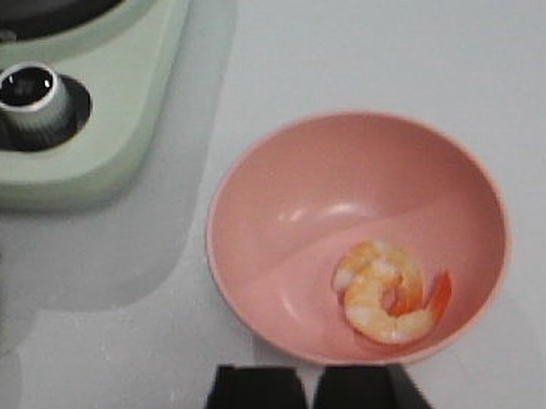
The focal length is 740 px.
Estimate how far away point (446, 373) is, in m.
0.355
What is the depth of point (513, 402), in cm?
34.7
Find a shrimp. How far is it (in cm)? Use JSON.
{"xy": [407, 291], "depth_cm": 36.0}
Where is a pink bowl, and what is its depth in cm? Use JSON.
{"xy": [329, 183], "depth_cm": 38.7}
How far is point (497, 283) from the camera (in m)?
0.313
